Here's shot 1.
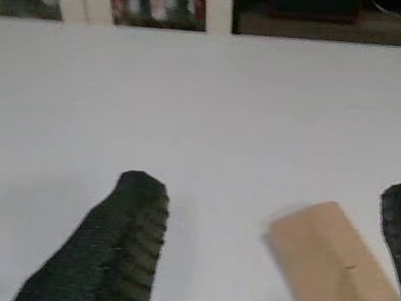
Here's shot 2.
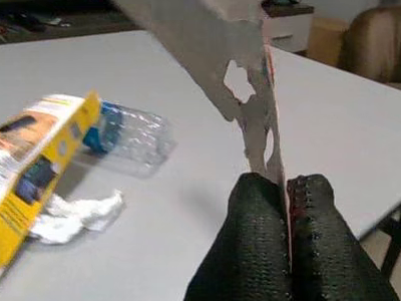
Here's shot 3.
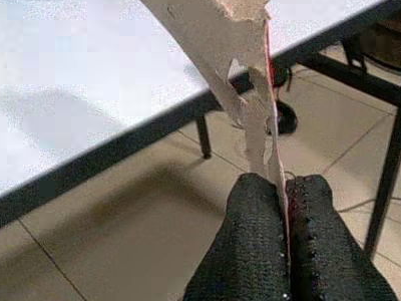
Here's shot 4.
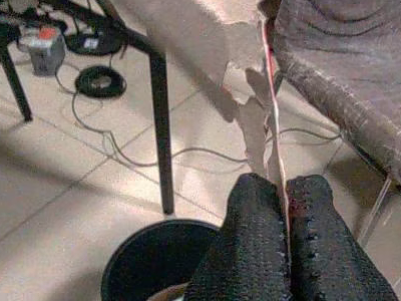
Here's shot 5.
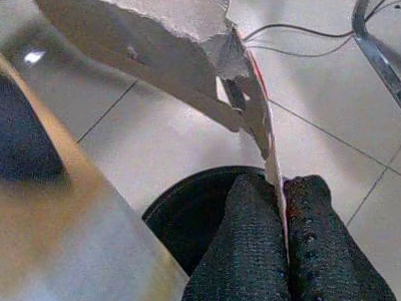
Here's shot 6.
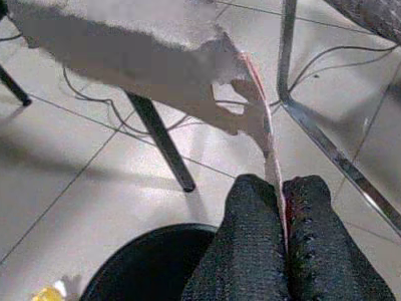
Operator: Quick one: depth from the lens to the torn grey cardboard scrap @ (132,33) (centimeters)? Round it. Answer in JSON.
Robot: {"value_cm": 10}
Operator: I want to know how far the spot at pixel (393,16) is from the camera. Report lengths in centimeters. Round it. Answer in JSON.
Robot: {"value_cm": 46}
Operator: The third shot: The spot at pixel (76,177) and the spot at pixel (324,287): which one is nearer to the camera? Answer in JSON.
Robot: {"value": "spot at pixel (324,287)"}
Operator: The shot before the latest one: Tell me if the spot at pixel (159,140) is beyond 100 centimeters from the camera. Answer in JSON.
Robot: {"value": false}
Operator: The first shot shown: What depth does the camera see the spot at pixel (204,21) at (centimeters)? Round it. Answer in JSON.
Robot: {"value_cm": 103}
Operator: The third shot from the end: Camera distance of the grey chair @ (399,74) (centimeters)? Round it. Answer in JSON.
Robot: {"value_cm": 87}
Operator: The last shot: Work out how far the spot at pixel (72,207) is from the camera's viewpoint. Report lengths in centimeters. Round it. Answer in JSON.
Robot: {"value_cm": 93}
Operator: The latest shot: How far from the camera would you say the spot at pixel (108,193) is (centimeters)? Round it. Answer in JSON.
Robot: {"value_cm": 92}
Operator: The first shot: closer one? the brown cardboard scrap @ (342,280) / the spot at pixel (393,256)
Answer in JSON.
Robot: {"value": "spot at pixel (393,256)"}
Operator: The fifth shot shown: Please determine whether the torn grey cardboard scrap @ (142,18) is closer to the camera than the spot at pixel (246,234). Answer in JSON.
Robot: {"value": false}
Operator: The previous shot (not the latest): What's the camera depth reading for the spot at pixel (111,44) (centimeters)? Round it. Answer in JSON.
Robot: {"value_cm": 12}
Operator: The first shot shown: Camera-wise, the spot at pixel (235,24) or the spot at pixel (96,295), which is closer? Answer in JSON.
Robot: {"value": "spot at pixel (96,295)"}
